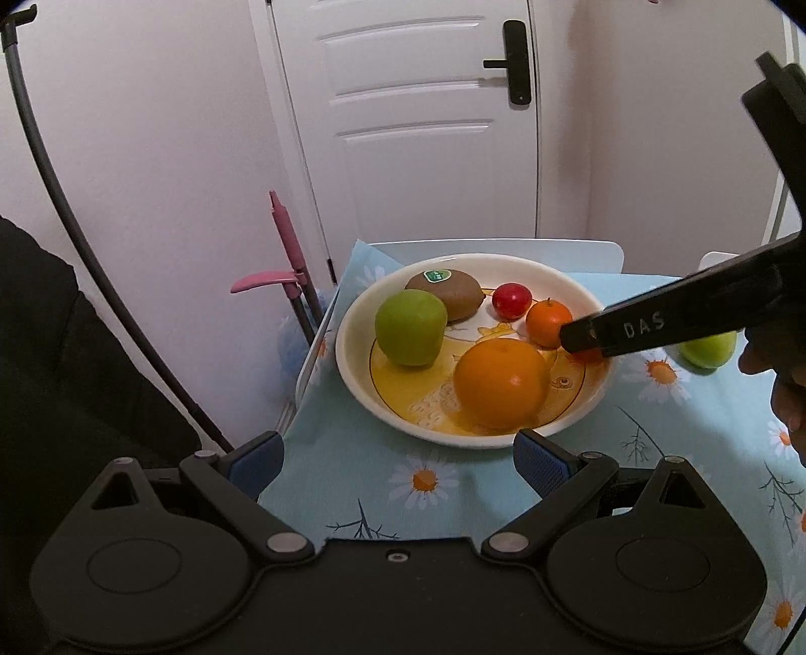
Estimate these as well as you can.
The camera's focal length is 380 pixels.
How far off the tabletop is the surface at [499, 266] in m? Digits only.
0.020
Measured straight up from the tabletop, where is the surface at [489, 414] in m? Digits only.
0.029
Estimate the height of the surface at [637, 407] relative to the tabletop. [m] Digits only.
0.000
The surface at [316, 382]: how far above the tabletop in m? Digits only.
0.026
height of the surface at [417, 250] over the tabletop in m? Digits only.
0.019
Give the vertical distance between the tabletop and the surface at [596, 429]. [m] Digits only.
0.000
